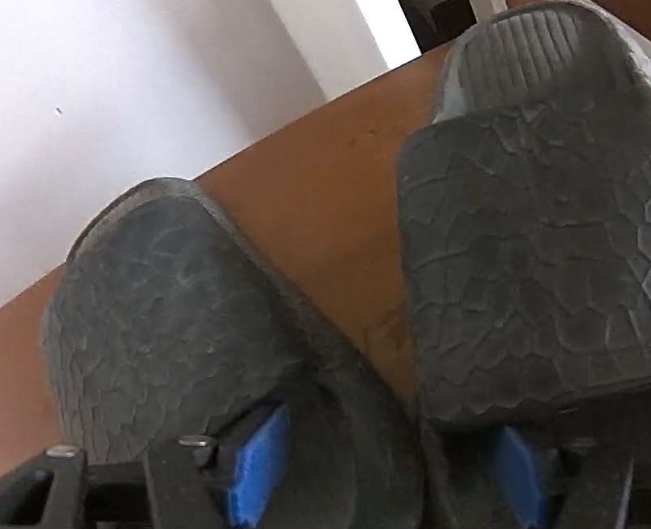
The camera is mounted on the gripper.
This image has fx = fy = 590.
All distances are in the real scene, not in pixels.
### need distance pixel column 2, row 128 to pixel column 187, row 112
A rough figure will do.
approx. 0.14 m

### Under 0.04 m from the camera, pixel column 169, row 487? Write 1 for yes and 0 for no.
0

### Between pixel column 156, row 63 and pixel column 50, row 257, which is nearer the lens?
pixel column 156, row 63

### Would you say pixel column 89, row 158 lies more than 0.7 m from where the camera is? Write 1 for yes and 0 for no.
0

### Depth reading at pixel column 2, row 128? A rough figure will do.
approx. 0.39 m

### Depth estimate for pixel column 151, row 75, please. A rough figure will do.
approx. 0.39 m

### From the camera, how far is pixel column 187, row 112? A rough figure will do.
approx. 0.41 m

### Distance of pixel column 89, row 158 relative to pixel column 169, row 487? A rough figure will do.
approx. 0.39 m

